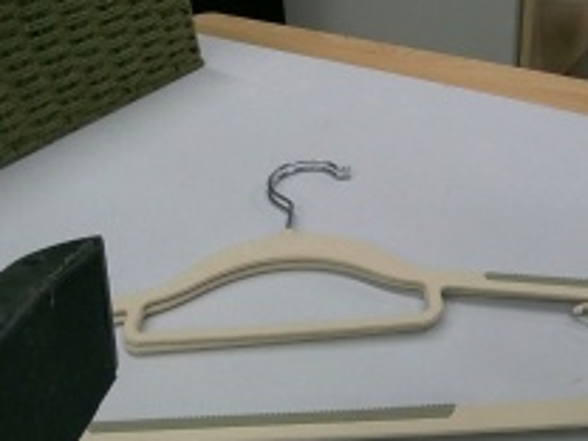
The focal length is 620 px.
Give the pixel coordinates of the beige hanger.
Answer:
(306, 255)

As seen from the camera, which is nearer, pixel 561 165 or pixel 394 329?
pixel 394 329

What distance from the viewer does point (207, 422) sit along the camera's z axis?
258mm

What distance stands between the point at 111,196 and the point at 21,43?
0.136 metres

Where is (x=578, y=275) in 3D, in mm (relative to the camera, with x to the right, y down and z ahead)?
(140, 27, 292)

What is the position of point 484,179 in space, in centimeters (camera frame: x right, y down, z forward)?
(11.7, -2.5, 36.9)

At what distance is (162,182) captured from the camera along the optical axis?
424mm

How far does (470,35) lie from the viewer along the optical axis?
1560 millimetres

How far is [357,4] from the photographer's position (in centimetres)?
173.5

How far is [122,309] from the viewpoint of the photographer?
1.041ft

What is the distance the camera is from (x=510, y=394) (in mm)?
246

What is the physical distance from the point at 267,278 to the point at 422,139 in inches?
6.40

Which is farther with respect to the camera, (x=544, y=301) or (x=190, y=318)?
(x=190, y=318)

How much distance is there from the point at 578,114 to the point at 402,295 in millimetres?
215

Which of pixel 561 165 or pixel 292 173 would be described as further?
pixel 292 173

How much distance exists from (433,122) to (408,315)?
0.634ft

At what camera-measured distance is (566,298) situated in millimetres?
278

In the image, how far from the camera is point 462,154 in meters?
0.396
